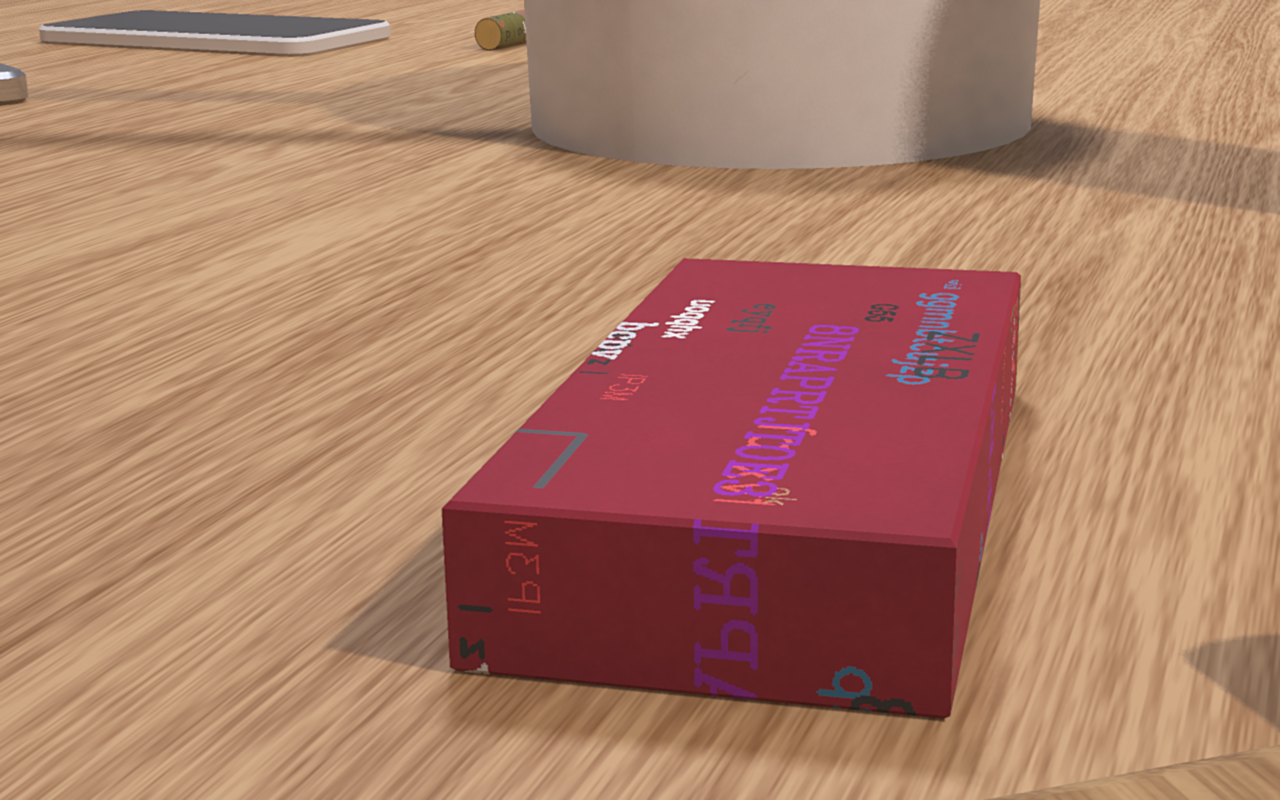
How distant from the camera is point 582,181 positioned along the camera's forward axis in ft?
1.753

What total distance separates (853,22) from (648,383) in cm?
28.9

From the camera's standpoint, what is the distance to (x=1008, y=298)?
31.4 cm

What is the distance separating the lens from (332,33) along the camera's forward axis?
2.705 feet

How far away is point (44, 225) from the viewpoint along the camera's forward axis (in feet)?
1.610

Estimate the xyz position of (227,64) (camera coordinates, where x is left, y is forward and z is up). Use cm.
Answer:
(17.4, 79.0, 14.1)

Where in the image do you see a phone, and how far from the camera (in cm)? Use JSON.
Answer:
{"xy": [217, 32], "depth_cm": 83.1}

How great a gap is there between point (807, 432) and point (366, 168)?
33.5 centimetres

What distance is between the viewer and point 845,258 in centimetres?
44.0

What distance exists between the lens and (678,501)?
0.741 ft

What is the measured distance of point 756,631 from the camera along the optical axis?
22.2 cm

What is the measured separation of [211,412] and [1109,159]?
0.313 metres

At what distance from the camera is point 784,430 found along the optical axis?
251 mm

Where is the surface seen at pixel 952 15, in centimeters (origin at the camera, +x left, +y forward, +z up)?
(-9.1, 54.6, 11.2)

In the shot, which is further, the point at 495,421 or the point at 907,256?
the point at 907,256

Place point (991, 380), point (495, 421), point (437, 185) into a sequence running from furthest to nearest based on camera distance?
1. point (437, 185)
2. point (495, 421)
3. point (991, 380)

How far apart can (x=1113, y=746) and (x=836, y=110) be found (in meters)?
0.351

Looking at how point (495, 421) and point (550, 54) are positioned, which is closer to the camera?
point (495, 421)
